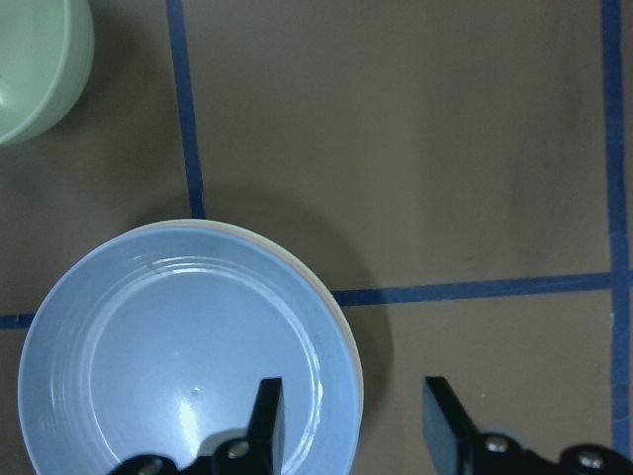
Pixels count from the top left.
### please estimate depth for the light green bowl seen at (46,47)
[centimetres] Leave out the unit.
30.2

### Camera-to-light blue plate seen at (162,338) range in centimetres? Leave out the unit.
31.1

